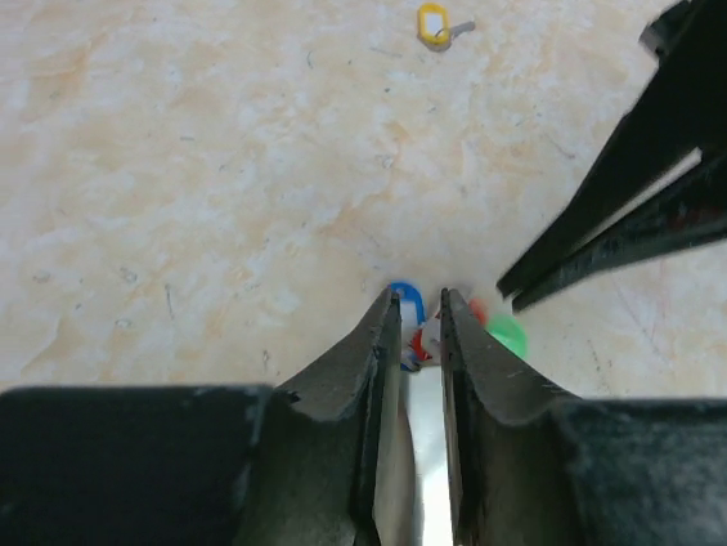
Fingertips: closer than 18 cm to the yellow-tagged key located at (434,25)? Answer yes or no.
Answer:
No
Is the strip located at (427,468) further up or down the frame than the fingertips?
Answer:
Down
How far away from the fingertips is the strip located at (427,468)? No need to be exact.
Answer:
11 cm
